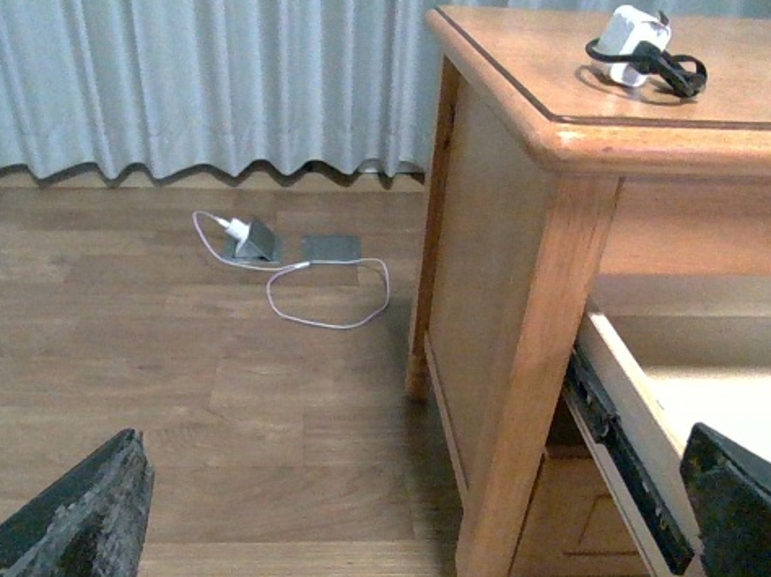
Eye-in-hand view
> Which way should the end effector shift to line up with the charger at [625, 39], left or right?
Right.
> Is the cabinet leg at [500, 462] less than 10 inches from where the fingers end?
No.
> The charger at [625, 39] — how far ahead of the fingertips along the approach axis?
Approx. 13.1 inches.
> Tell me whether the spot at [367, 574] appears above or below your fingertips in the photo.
Below.
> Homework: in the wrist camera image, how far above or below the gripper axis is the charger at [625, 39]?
Up by 1.0 inches.
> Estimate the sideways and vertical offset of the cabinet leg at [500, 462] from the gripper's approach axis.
Right by 4.2 inches, down by 10.2 inches.
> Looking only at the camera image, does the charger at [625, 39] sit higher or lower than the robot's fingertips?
Higher.
